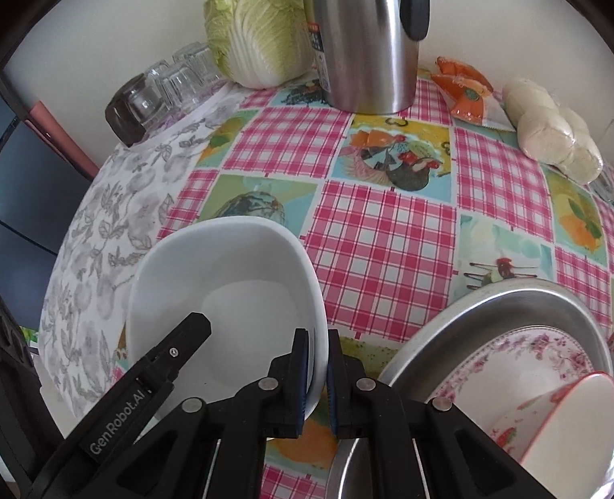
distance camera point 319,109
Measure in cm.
about 27.7 centimeters
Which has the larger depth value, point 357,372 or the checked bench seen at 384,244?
the checked bench seen at 384,244
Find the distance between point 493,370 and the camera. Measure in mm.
about 103 millimeters
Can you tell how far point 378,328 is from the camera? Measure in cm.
about 16.2 centimeters
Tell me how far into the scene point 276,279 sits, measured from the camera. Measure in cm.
about 15.7 centimeters
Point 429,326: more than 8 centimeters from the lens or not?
yes
